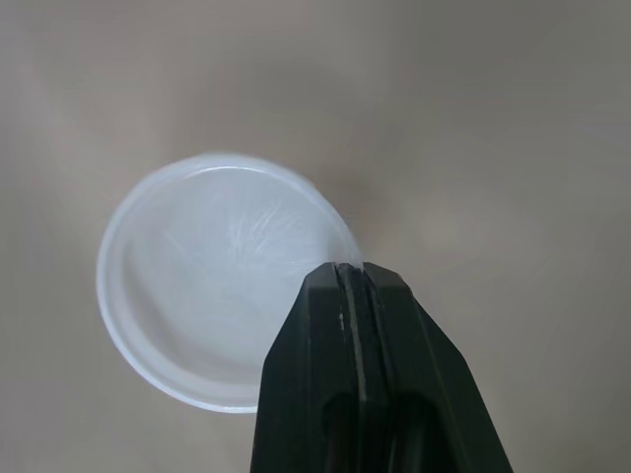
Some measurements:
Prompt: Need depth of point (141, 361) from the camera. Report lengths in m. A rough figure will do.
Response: 0.10

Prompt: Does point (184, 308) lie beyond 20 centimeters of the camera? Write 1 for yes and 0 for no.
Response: 0

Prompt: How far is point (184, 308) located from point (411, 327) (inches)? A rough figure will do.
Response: 3

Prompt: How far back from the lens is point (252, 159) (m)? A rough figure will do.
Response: 0.10

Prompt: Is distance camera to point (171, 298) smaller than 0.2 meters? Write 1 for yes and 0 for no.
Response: 1

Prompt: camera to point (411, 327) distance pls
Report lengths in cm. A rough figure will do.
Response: 6

